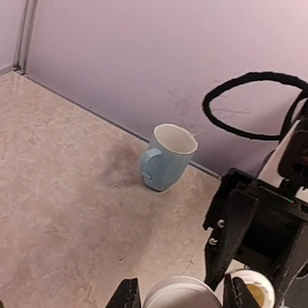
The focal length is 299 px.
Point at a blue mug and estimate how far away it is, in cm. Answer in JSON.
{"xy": [166, 156], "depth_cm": 50.3}
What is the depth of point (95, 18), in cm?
65.8
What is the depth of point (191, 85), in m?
0.675
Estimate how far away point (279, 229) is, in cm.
20.7
